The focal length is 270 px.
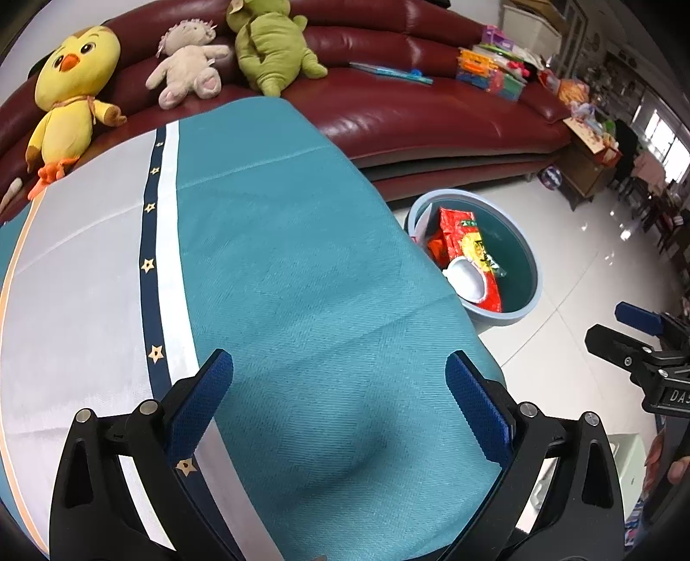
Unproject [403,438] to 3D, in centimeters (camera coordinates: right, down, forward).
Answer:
(4.4, 10.6, 15.1)

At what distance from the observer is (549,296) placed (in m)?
0.83

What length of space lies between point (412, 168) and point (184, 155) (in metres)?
0.62

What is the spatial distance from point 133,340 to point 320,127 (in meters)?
0.54

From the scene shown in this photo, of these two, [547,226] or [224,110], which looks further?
[547,226]

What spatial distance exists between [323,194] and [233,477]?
0.26 m

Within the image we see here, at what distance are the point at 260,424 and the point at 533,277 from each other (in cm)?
40.9

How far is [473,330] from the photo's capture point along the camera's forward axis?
0.21m

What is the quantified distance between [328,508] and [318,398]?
0.257ft

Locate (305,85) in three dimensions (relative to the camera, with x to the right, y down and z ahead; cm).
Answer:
(-9.2, -56.9, 61.7)

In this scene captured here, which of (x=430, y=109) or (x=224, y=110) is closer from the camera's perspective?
(x=224, y=110)

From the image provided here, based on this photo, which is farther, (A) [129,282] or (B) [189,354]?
(A) [129,282]

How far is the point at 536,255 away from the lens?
0.34 meters

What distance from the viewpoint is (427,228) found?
0.40 metres

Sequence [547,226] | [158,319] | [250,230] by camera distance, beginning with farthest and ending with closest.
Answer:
[547,226] → [250,230] → [158,319]

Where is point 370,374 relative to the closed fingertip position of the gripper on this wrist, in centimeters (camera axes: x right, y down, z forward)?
(2.3, 3.0, 4.4)

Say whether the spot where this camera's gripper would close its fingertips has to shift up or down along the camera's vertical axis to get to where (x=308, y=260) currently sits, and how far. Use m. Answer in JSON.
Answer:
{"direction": "up", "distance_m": 0.051}

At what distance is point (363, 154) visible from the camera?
56.9cm

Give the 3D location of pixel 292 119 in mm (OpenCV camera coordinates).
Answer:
(-70, -251, 353)

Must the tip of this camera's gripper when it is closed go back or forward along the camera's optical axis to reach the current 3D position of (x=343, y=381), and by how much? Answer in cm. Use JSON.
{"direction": "forward", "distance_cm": 4.1}

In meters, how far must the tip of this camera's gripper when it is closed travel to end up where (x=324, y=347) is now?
0.05

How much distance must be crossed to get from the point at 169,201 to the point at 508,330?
94.3 centimetres

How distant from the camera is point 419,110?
0.61 meters

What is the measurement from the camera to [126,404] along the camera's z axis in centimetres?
13.9

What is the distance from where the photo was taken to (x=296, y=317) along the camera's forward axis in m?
0.19

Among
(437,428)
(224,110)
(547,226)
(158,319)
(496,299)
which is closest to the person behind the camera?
(437,428)

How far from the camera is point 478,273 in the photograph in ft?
1.12
